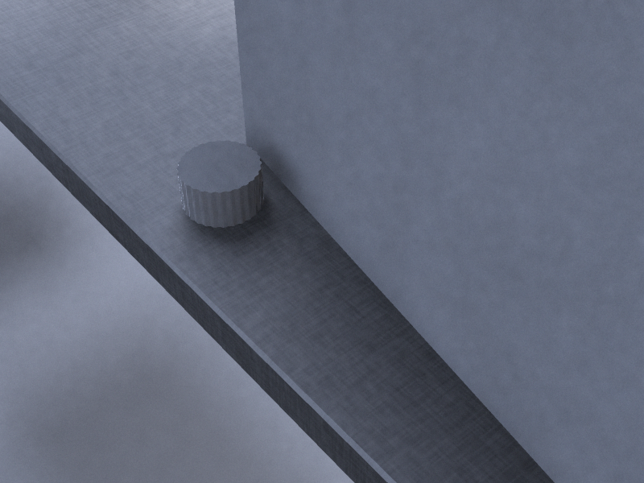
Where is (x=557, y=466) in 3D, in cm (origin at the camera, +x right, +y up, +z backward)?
(9.8, -9.4, -38.3)

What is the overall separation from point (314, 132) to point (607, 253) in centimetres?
20.5

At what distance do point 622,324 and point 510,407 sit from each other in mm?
101

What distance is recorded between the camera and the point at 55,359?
4.311 feet

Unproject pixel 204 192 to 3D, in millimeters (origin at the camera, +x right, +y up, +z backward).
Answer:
(-64, 26, -495)

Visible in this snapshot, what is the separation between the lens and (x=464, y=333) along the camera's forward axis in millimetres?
411

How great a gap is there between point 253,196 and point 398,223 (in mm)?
110

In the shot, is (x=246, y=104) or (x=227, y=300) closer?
(x=227, y=300)

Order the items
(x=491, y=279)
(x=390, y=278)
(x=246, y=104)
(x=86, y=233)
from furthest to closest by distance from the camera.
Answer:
(x=86, y=233)
(x=246, y=104)
(x=390, y=278)
(x=491, y=279)

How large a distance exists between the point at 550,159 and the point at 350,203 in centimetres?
16.7

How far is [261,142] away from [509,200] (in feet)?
0.767

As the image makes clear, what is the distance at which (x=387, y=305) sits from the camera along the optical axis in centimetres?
46.6

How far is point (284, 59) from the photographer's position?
47.2cm

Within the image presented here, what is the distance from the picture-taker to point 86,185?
544mm

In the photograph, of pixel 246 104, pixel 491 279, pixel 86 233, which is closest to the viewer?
pixel 491 279

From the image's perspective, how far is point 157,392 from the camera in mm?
1268

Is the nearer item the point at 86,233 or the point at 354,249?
the point at 354,249

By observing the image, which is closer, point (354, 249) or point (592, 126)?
point (592, 126)

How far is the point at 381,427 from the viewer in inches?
16.20

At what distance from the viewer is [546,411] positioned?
1.228 ft

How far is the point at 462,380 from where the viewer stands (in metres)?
0.430

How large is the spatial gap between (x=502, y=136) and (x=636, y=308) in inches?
3.03

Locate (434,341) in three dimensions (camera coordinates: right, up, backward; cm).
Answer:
(5.4, -4.8, -44.1)
